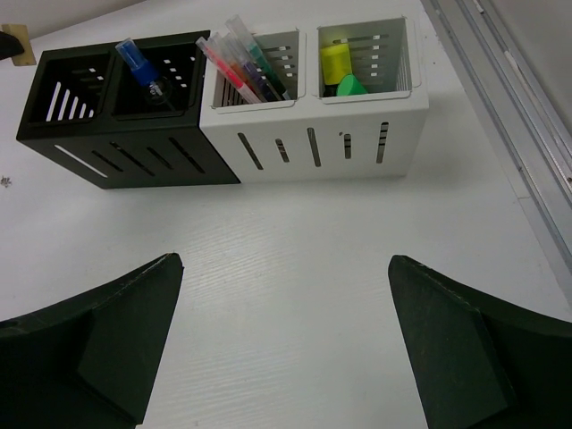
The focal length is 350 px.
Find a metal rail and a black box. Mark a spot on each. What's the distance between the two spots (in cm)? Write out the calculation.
Metal rail: at (500, 89), depth ≈ 41.5 cm
Black box: at (117, 134), depth ≈ 31.7 cm
Gap in the image plane ≈ 41.6 cm
Depth gap = 41.5 − 31.7 = 9.8 cm
Total distance = √(gap in the image plane² + depth gap²) = √(41.6² + 9.8²) = 42.7 cm
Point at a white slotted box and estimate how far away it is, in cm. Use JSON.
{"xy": [313, 144], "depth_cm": 32.1}
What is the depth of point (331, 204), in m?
0.389
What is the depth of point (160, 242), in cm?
41.2
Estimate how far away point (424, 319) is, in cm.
11.0
